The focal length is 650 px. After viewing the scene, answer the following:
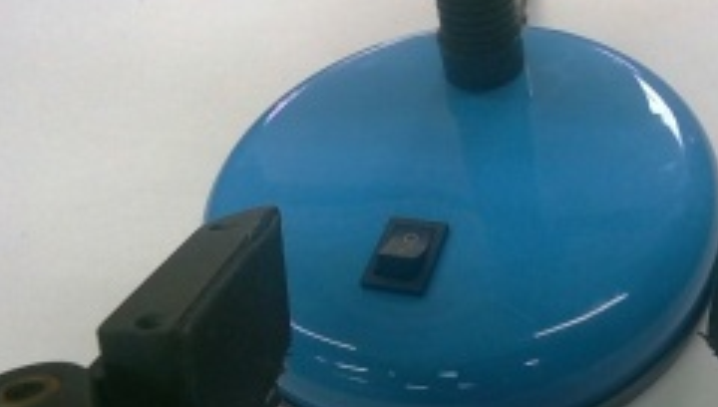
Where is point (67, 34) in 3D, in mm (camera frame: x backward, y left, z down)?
(-334, 135, -78)

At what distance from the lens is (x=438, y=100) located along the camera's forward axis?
190 mm

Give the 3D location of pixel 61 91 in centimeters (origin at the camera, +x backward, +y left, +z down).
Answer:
(-29.7, 12.3, -4.6)

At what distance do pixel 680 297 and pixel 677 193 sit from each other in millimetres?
27

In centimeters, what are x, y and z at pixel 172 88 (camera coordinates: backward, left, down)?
(-27.9, 7.3, -4.6)

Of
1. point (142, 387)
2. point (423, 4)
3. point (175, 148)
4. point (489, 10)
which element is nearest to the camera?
point (142, 387)

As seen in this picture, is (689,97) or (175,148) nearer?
(689,97)

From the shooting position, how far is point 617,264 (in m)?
0.139

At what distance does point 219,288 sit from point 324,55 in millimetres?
202

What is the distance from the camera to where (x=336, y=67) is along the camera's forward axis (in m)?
0.213

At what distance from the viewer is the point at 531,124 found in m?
0.174

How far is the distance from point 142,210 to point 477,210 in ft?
0.404

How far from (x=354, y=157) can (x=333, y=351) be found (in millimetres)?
60

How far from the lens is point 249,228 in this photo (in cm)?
9.5

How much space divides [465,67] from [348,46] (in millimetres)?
94

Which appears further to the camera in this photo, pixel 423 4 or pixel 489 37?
pixel 423 4

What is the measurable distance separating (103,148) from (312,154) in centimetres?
11.0

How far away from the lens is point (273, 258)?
98 millimetres

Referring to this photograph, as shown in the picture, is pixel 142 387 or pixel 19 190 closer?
pixel 142 387

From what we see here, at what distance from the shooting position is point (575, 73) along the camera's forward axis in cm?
18.5

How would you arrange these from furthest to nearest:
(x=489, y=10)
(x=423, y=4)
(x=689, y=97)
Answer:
(x=423, y=4), (x=689, y=97), (x=489, y=10)

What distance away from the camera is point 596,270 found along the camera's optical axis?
13.9 centimetres

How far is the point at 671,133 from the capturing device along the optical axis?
6.34 inches
